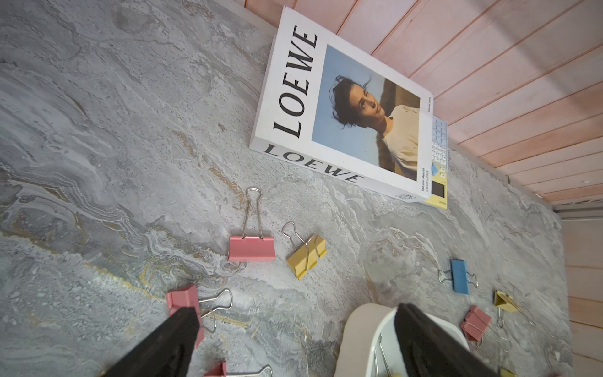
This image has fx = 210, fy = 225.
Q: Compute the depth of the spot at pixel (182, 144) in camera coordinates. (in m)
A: The depth is 0.234 m.
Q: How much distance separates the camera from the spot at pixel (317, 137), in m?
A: Roughly 0.254 m from the viewpoint.
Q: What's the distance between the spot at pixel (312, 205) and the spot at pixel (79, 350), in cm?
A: I'd say 25.4 cm.
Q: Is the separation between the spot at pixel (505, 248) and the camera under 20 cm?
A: nope
